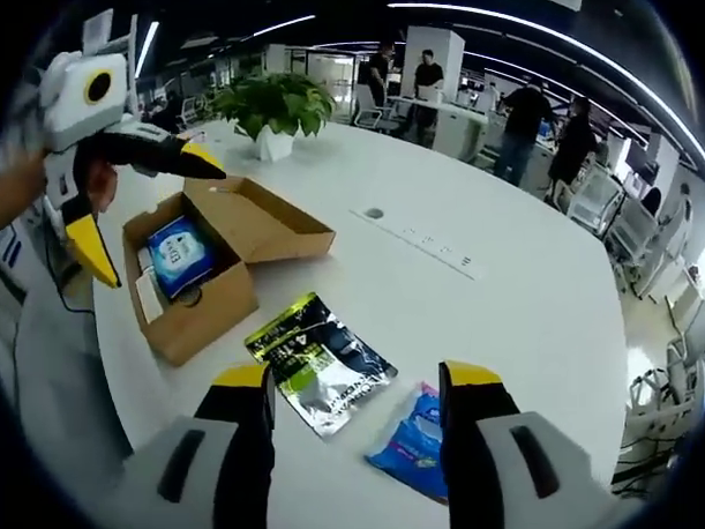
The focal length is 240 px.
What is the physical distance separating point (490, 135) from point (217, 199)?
2.958 meters

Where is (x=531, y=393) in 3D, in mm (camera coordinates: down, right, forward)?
(180, 246, 233)

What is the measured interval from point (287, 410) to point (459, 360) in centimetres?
22.0

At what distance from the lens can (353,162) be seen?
721 millimetres

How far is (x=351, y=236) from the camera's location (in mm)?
448

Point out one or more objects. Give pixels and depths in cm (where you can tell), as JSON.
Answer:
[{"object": "shoe box", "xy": [199, 289]}, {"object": "desk", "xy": [505, 297], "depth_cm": 35.6}, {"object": "green-and-black foil pouch", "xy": [321, 364], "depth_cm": 26.9}, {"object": "blue tissue pack", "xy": [413, 444], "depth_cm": 16.7}]

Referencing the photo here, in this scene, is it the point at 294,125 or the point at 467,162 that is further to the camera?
the point at 467,162

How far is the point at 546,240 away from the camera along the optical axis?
1.628 feet

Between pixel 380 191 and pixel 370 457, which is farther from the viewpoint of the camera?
pixel 380 191

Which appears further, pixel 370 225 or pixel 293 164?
pixel 293 164

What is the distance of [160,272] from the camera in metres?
0.313

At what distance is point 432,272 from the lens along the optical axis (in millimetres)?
393

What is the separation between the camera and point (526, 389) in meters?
0.237

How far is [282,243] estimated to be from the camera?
28.6cm

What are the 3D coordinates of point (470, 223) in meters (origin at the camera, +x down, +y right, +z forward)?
(-0.094, 0.271, 0.510)

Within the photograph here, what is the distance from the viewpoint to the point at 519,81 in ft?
11.276

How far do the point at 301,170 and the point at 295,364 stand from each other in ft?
1.828

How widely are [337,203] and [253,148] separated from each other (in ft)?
1.805
